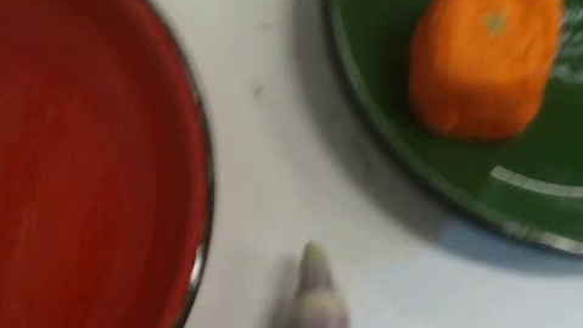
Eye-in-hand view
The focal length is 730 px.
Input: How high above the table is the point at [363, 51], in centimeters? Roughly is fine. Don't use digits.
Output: two centimetres
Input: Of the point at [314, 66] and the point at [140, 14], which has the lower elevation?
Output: the point at [314, 66]
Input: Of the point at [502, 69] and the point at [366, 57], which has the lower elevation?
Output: the point at [366, 57]
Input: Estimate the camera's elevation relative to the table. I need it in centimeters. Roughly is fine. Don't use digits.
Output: twenty-nine centimetres
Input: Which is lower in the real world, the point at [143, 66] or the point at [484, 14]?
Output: the point at [143, 66]
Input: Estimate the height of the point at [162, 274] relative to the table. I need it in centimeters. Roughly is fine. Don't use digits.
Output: two centimetres
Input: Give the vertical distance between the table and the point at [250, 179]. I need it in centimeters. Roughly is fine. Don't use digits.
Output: zero centimetres
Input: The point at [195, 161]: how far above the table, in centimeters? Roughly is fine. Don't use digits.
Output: three centimetres
